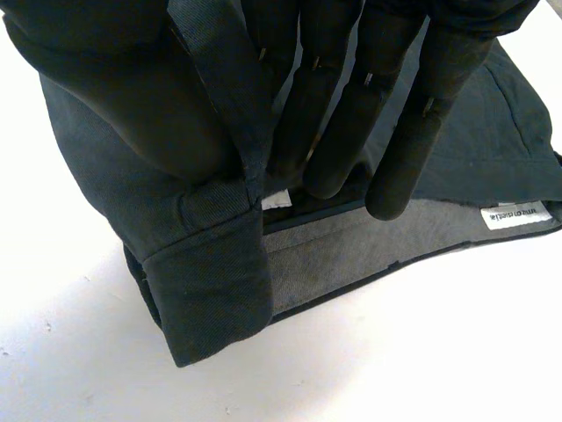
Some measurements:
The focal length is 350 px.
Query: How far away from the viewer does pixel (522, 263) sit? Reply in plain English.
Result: Close to 0.262 meters.
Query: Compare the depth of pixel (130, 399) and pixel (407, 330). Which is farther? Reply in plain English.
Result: I think pixel (407, 330).
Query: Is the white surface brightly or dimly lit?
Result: Brightly lit
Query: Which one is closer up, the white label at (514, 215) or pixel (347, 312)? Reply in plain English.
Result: That would be pixel (347, 312).
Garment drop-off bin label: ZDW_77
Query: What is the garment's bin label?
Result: ZDW_77
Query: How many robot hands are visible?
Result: There is one robot hand visible.
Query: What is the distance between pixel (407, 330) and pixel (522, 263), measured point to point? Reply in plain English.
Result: Somewhere around 0.124 meters.
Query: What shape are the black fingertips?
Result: Rounded
